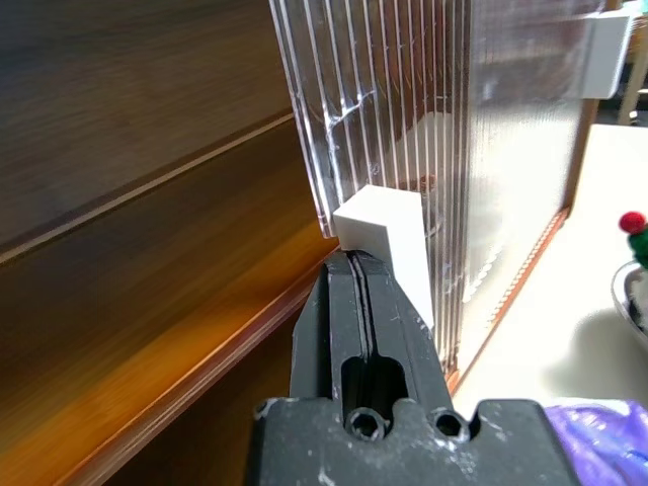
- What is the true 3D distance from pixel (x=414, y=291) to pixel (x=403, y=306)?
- around 0.035 meters
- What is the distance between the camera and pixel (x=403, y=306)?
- around 0.083 meters
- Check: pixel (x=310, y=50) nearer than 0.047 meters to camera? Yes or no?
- no
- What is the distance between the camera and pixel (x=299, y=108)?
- around 0.098 meters
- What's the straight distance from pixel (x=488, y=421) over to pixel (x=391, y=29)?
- around 0.105 meters
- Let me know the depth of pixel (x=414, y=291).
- around 0.117 meters
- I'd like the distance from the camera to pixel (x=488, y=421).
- around 0.061 meters
